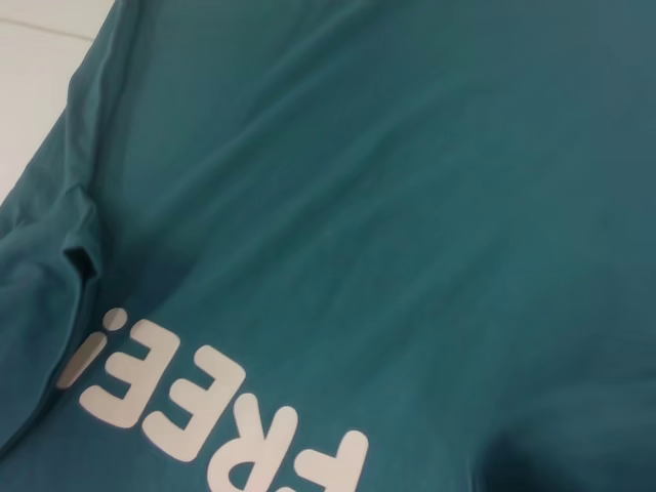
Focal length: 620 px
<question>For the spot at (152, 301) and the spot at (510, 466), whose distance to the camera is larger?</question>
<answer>That would be the spot at (152, 301).</answer>
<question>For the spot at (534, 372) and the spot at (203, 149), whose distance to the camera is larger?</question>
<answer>That would be the spot at (203, 149).</answer>
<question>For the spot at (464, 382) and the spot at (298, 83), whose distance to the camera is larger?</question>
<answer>That would be the spot at (298, 83).</answer>
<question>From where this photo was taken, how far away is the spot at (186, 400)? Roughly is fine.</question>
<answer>Roughly 319 millimeters.</answer>
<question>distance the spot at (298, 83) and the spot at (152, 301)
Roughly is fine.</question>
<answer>About 166 millimeters.</answer>
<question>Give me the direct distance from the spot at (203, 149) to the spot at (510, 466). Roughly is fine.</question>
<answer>approx 255 millimeters</answer>
